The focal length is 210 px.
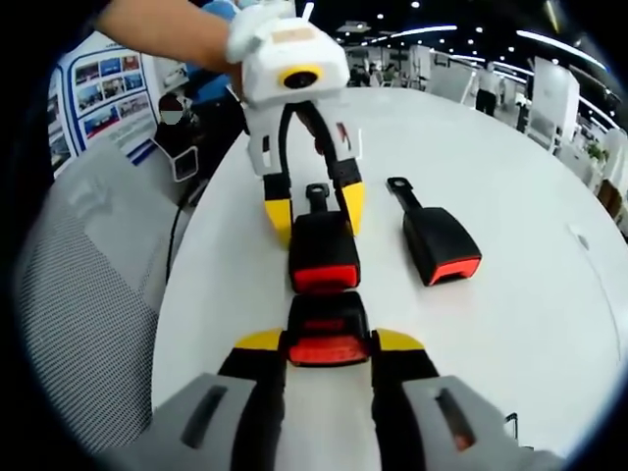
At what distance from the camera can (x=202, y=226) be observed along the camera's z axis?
0.24 metres

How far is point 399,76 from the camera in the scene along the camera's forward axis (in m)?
4.00

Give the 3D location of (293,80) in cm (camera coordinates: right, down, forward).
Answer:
(-1.8, -10.4, 10.6)

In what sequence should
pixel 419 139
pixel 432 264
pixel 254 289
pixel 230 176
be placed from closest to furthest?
1. pixel 432 264
2. pixel 254 289
3. pixel 230 176
4. pixel 419 139

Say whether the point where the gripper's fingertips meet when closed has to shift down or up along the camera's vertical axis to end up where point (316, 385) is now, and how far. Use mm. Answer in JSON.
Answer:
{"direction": "down", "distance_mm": 32}

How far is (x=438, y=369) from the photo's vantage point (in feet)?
0.34

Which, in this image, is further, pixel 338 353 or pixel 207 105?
pixel 207 105

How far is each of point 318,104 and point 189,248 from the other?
0.683 feet

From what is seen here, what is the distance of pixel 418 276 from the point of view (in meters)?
0.16

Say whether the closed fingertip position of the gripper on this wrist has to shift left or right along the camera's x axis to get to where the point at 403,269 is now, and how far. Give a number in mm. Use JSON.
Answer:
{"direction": "right", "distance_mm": 64}

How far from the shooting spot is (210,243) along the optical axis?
0.693 ft

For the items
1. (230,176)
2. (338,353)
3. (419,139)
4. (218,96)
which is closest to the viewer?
(338,353)

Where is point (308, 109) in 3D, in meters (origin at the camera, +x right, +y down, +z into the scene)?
(-0.012, -0.115, 0.156)

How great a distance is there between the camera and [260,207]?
0.806 ft

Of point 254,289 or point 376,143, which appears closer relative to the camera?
point 254,289

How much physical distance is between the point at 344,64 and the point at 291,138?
1.121ft

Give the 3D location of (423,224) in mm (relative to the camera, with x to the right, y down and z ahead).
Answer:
(85, -13, 159)

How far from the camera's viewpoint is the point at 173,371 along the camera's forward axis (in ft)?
0.37

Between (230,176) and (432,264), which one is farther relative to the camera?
(230,176)

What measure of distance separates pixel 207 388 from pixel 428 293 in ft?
0.51

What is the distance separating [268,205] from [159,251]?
0.560 feet

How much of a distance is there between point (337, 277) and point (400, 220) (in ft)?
0.35

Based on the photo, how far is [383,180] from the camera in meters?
0.26

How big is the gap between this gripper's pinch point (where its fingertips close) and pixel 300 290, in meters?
0.04

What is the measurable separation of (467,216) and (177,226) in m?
0.37

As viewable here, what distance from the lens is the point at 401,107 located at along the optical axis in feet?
2.01

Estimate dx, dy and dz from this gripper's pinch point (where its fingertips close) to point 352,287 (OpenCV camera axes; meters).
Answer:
(0.018, -0.028, 0.019)
